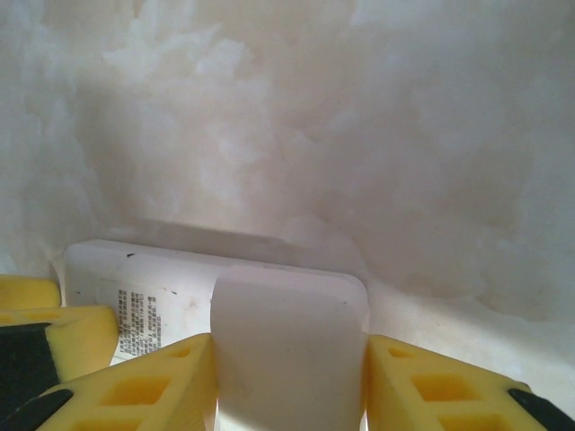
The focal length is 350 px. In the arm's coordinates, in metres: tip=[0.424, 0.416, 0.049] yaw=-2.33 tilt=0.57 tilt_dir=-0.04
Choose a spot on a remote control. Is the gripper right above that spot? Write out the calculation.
Remote control: at (172, 274)
Where the gripper would land: (290, 352)
Error right in the picture ~ -0.053 m
Error up in the picture ~ 0.015 m
Picture right, in the arm's axes = (cos(yaw), sin(yaw)) = (cos(-2.33), sin(-2.33)) = (-0.688, -0.725)
Picture up, in the arm's axes = (-sin(yaw), cos(yaw)) = (0.725, -0.688)
Move = error right * picture right + error up * picture up = -0.053 * (-0.688, -0.725) + 0.015 * (0.725, -0.688) = (0.047, 0.028) m
New position = tip + move = (0.424, 0.416) + (0.047, 0.028) = (0.471, 0.444) m
Length of the move = sqrt(0.047**2 + 0.028**2) = 0.055 m
Lined up (within 0.02 m)? 0.055 >= 0.02, so no
